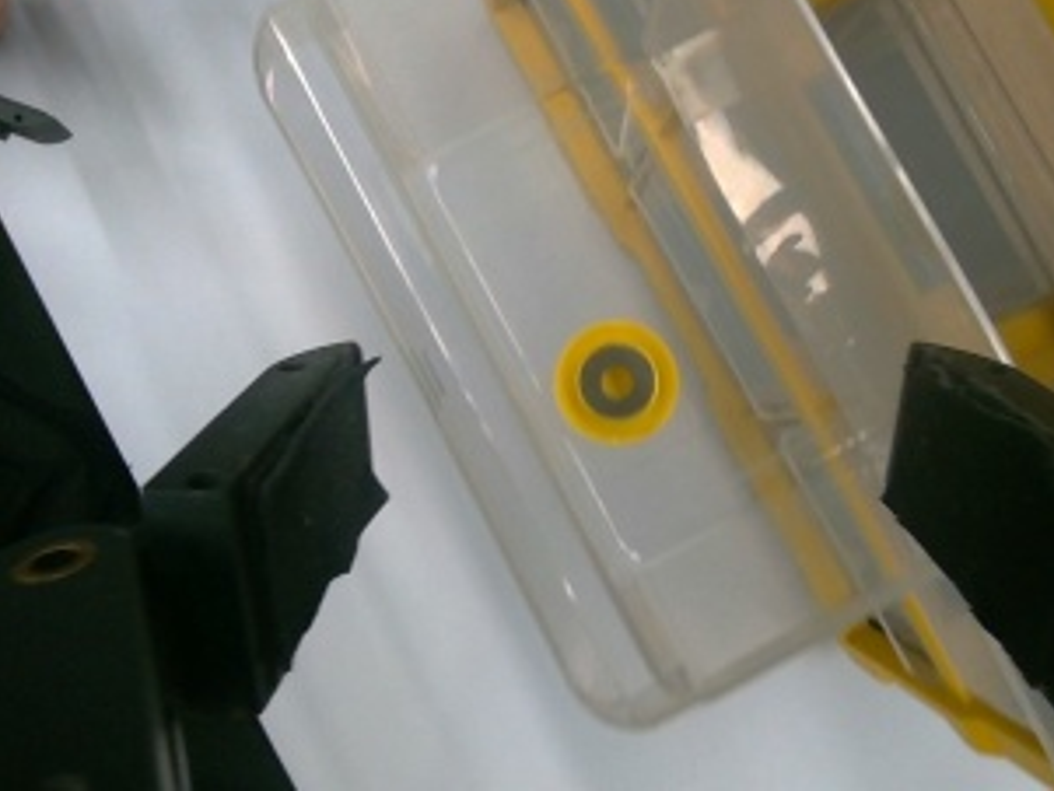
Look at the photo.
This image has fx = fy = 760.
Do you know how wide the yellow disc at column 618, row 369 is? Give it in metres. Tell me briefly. I'd say 0.06 meters.
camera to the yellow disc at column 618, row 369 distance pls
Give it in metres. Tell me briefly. Roughly 0.40 meters.
